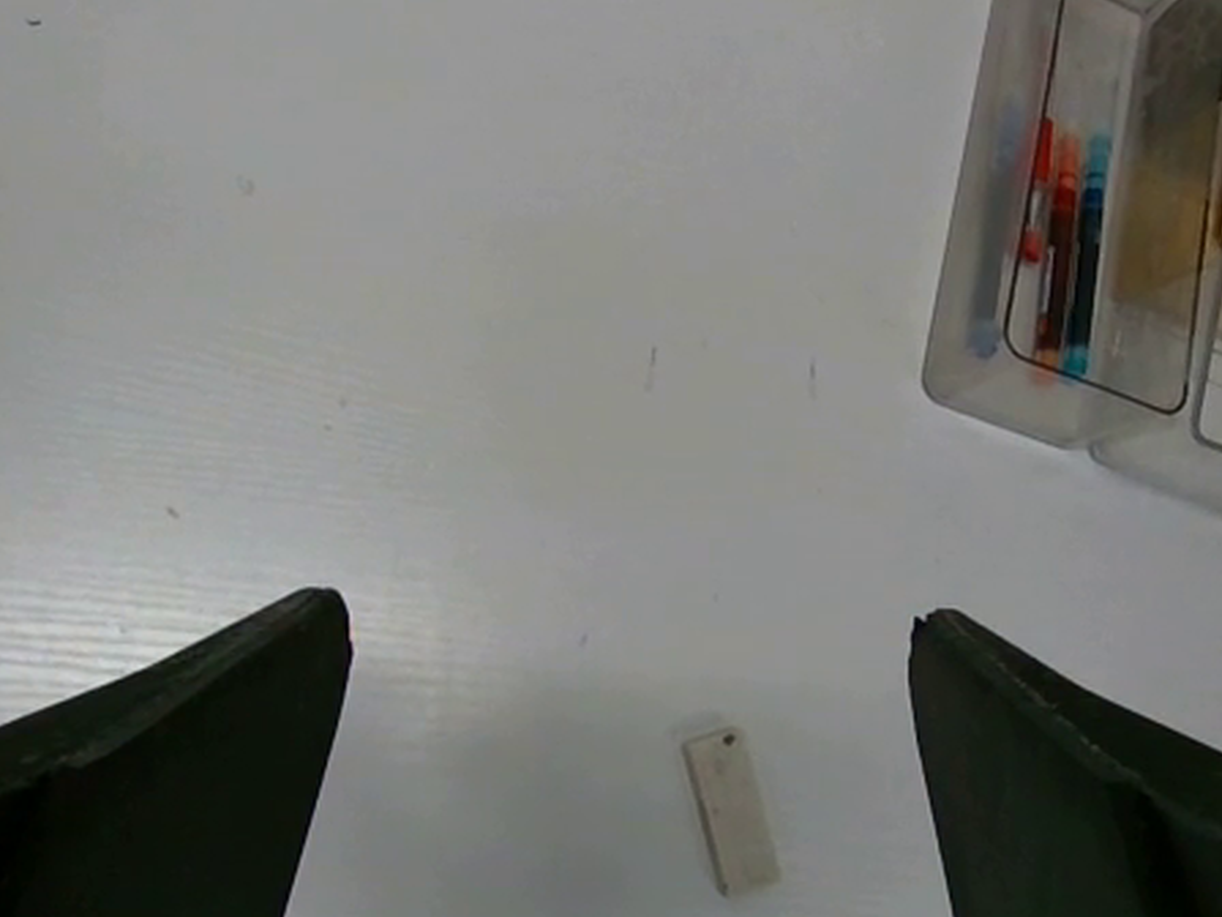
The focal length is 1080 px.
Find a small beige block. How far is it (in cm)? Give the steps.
Position in the image: (724, 779)
Edge pixels: (712, 733), (751, 889)
Span in the image = √((751 - 712)² + (889 - 733)²) = 161 px
True span ≈ 5.5 cm
Depth = focal length × true span / span in the image = 1080 × 5.5 / 161 = 36.9 cm
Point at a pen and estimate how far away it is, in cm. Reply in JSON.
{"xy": [1097, 151], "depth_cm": 46.7}
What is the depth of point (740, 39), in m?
0.43
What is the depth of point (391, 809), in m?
0.34
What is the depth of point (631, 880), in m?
0.36
